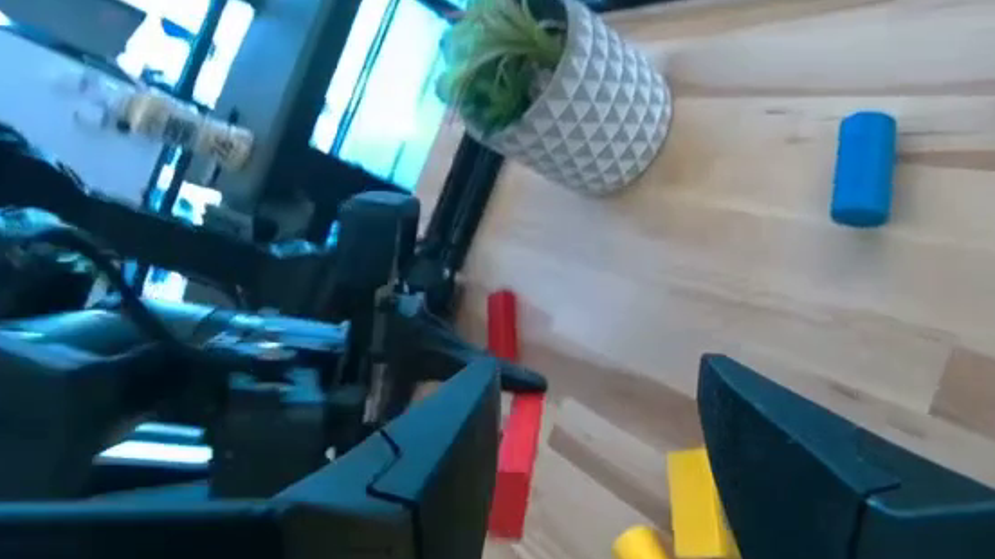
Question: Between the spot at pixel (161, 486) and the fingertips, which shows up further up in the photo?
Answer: The fingertips.

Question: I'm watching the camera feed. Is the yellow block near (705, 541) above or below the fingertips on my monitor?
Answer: Below.

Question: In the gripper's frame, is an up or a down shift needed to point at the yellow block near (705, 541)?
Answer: down

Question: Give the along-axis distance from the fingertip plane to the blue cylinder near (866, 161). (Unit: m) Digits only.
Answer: 0.246

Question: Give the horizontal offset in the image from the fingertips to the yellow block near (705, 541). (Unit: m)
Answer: right by 0.082

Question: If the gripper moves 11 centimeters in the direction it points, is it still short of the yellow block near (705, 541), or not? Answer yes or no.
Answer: Yes.

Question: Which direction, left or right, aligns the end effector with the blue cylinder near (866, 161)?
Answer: right

